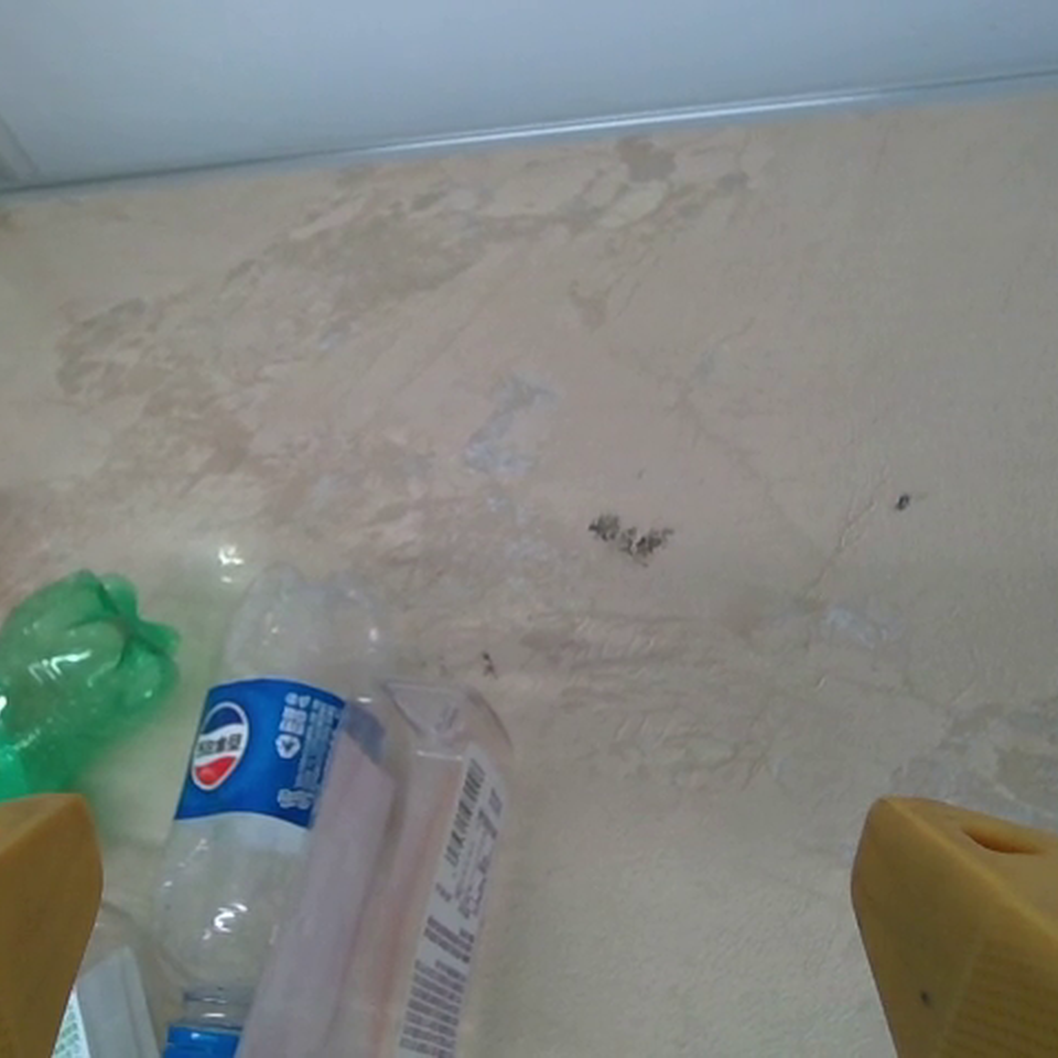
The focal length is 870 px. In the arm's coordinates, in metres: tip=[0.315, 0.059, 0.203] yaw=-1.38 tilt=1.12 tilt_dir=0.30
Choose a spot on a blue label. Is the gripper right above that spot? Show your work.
Blue label: at (265, 737)
Where the gripper would land: (624, 1044)
Offset right in the image ≈ -0.094 m
Offset up in the image ≈ 0.075 m
Image right, in the arm's axes = (cos(yaw), sin(yaw)) = (cos(-1.38), sin(-1.38)) = (0.190, -0.982)
Image up, in the arm's axes = (-sin(yaw), cos(yaw)) = (0.982, 0.190)
Move = offset right × image right + offset up × image up = -0.094 × (0.190, -0.982) + 0.075 × (0.982, 0.190) = (0.056, 0.107) m
Target = tip + move = (0.315, 0.059) + (0.056, 0.107) = (0.371, 0.166) m
Length of the move = √(0.056² + 0.107²) = 0.121 m
Lined up (within 0.02 m)? 0.121 ≥ 0.02, so no
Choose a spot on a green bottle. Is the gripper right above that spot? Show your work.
Green bottle: at (5, 726)
Where the gripper would land: (624, 1044)
Offset right in the image ≈ -0.194 m
Offset up in the image ≈ 0.089 m
Image right, in the arm's axes = (cos(yaw), sin(yaw)) = (cos(-1.38), sin(-1.38)) = (0.190, -0.982)
Image up, in the arm's axes = (-sin(yaw), cos(yaw)) = (0.982, 0.190)
Move = offset right × image right + offset up × image up = -0.194 × (0.190, -0.982) + 0.089 × (0.982, 0.190) = (0.051, 0.207) m
Target = tip + move = (0.315, 0.059) + (0.051, 0.207) = (0.366, 0.266) m
Length of the move = √(0.051² + 0.207²) = 0.213 m
Lined up (within 0.02 m)? 0.213 ≥ 0.02, so no
